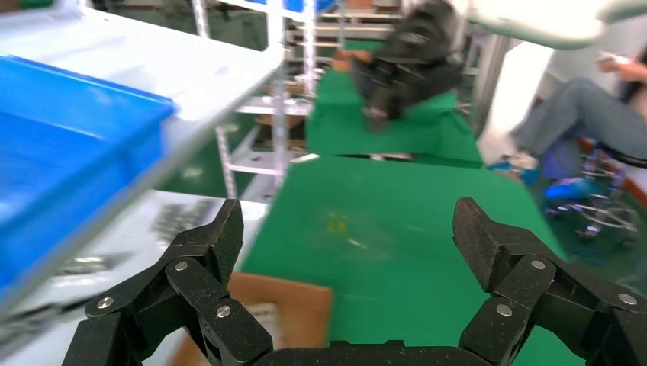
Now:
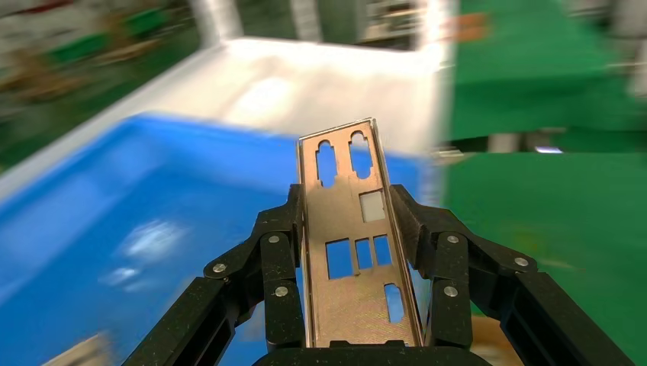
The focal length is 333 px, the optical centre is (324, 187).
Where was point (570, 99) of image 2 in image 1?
[423, 130]
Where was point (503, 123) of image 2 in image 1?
[372, 144]
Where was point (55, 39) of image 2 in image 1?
out of view
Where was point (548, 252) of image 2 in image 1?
[352, 233]
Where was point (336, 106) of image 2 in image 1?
[161, 76]
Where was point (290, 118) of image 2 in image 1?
hidden
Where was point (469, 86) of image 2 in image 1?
[344, 108]
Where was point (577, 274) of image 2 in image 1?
[368, 249]
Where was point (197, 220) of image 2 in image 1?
out of view
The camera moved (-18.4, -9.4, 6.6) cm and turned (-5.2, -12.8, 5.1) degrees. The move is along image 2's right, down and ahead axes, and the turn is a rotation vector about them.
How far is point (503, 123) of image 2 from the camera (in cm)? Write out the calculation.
Match in image 1: (372, 144)
Lens distortion: small
With the camera's turn undone = (372, 144) rotated by (5.2, 12.8, -5.1) degrees = (447, 101)
Parallax in x = 447 - 503 = -56 px
Pixels from centre = 447 - 324 = 123 px
Depth = (focal length * move right - pixels from centre * move ahead) / parallax = (333 * (-18.4) - 123 * 6.6) / (-56) = (-6127.2 - 811.8) / (-56) = -6939 / (-56) = 123.9 cm
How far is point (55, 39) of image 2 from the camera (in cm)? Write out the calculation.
Match in image 1: out of view, so can't triangulate
Depth: about 273.8 cm
